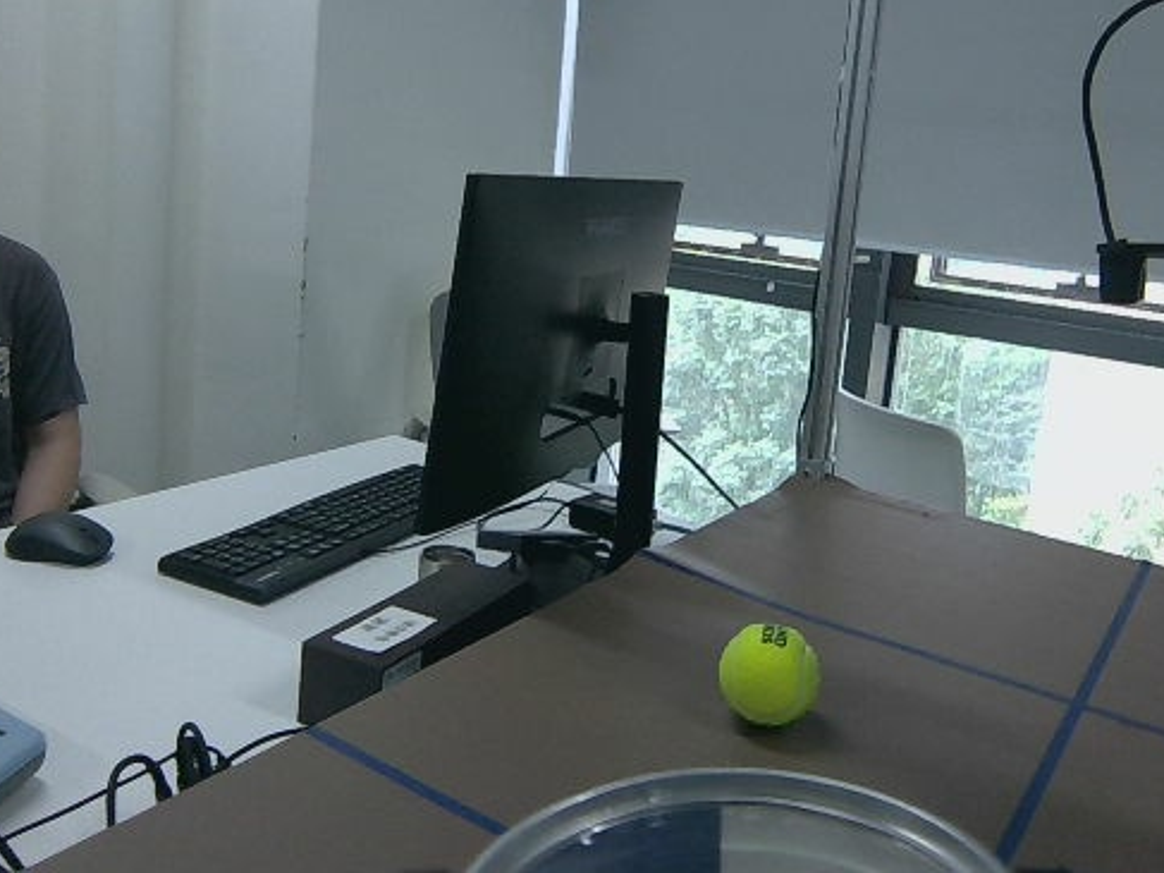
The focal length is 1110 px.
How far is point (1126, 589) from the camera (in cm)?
108.3
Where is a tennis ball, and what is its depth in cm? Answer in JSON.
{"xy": [773, 675], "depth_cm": 73.8}
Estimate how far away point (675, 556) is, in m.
1.046
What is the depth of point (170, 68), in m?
2.313
